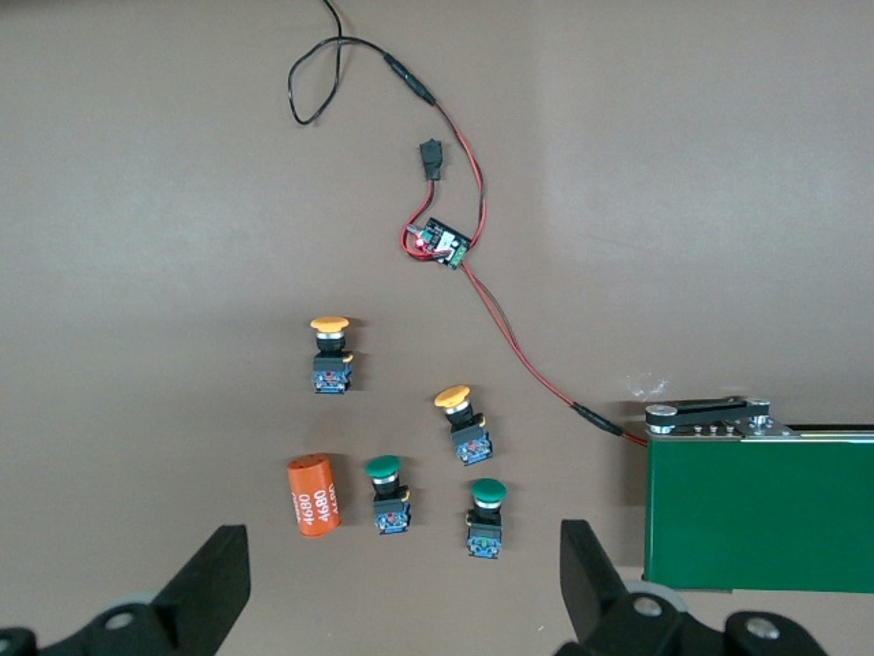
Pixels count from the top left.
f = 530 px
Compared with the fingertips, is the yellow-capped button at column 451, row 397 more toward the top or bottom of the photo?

Top

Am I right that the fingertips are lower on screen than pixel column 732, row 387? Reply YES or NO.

YES

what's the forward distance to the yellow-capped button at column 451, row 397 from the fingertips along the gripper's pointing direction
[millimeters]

382 mm

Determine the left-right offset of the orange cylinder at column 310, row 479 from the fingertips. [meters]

Left 0.129 m

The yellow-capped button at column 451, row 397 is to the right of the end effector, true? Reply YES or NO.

YES

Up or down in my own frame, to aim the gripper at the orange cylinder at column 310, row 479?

Down

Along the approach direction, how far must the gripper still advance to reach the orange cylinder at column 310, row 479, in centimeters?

38.8 cm

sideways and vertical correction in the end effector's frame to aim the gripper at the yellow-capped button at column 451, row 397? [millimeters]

Right 20 mm; down 36 mm

